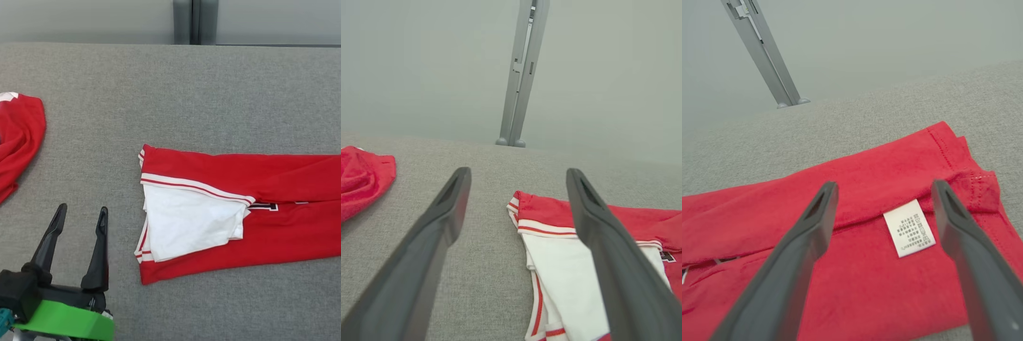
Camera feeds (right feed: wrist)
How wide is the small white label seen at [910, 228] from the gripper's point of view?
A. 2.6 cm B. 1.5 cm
A.
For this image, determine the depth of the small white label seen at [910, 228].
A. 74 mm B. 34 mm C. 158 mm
C.
